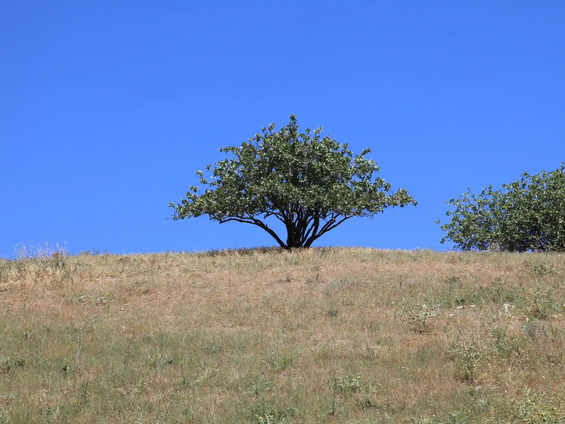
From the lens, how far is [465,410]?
31.5 feet

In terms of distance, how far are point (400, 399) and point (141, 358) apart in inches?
268

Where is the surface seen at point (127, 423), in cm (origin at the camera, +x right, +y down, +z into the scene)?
(-295, 403, 1007)

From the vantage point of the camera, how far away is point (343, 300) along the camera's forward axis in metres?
19.0

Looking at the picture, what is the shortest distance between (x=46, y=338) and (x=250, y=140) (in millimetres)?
21152

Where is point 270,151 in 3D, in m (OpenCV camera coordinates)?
(-0.75, -3.81, 33.16)

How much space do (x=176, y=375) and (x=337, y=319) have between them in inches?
237

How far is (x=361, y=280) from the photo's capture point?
22.0 metres

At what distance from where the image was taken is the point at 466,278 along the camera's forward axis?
21376 mm

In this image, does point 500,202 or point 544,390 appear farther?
point 500,202

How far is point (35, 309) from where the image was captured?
62.1ft

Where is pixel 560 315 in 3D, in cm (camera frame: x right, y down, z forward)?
(814, 303, 1513)

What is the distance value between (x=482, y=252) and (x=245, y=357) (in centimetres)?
1941

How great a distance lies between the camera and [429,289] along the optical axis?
65.4 ft

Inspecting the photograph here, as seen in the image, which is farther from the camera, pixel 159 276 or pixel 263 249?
pixel 263 249

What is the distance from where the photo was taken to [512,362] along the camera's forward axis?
11390mm

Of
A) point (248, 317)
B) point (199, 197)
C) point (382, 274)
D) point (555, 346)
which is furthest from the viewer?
point (199, 197)

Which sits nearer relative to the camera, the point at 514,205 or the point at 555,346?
the point at 555,346

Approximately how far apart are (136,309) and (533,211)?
2798 centimetres

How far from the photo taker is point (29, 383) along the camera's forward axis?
12.1 metres

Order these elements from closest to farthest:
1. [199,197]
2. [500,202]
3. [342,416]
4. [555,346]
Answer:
[342,416] → [555,346] → [199,197] → [500,202]

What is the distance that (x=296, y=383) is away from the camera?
11496mm

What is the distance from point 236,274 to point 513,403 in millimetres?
16477
